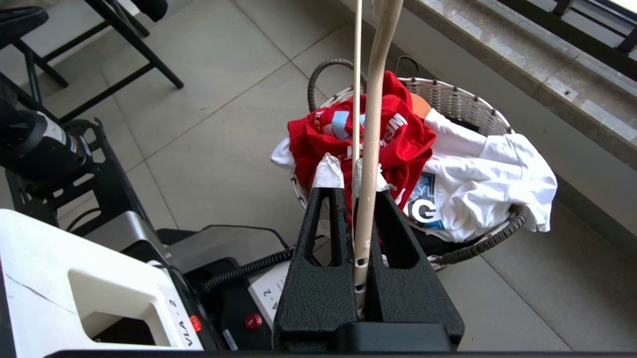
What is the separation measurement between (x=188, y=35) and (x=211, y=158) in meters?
0.595

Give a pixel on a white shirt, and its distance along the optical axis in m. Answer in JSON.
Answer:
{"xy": [477, 179], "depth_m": 0.478}

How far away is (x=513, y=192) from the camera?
1.447 ft

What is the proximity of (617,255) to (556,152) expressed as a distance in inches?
10.49

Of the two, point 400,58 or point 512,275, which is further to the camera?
point 400,58

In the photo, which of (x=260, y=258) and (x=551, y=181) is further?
(x=260, y=258)

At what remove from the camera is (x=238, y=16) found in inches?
49.67

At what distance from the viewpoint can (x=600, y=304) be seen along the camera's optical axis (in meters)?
0.670

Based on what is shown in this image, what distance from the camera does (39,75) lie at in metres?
1.326

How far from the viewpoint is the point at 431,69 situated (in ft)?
2.862

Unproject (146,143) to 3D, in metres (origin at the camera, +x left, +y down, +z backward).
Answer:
(0.591, -0.121, -1.088)

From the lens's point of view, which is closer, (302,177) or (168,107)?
(302,177)

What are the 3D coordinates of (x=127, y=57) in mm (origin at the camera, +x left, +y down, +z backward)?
(770, -488, -1279)

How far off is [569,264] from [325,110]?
65.3 cm

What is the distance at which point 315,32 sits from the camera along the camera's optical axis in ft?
3.751

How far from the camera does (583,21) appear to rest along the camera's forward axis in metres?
0.565

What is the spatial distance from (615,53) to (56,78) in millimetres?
1671

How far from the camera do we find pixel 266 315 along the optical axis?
0.554 meters
